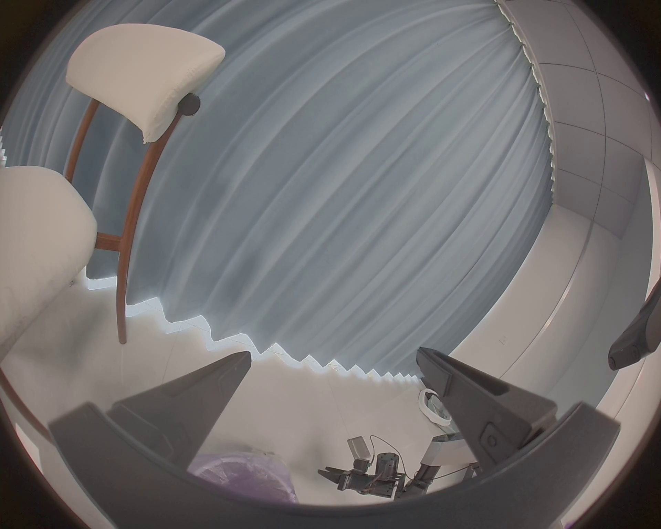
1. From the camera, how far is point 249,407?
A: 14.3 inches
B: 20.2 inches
B
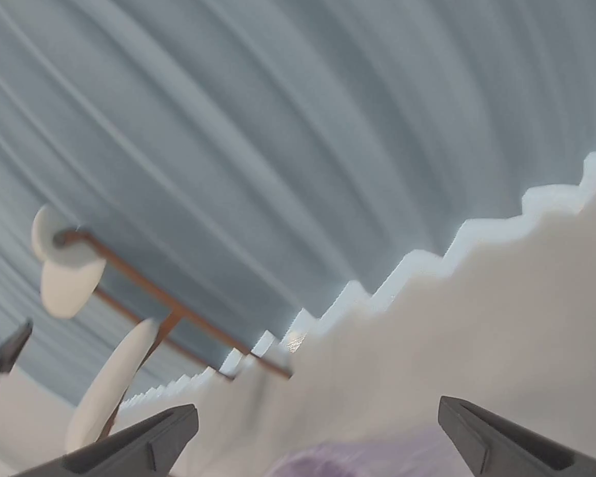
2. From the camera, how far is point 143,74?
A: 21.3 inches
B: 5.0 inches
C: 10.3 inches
A
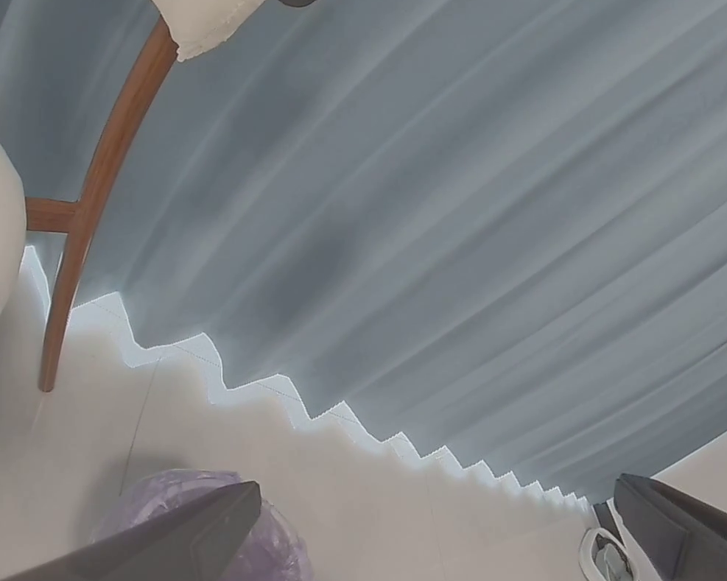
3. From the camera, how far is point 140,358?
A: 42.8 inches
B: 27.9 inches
B
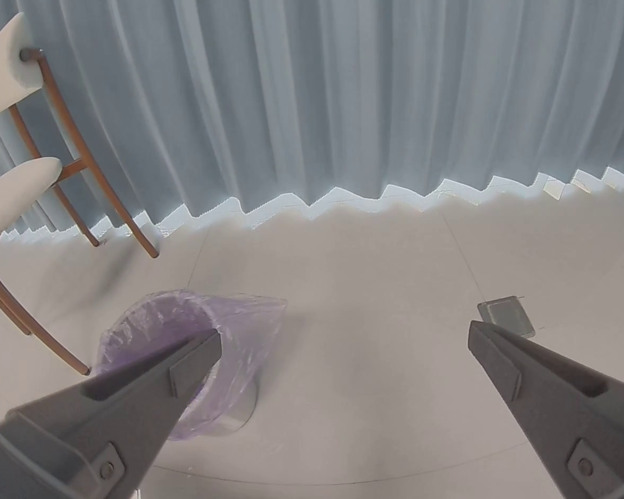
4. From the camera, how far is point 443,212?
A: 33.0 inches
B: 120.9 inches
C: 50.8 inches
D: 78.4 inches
A
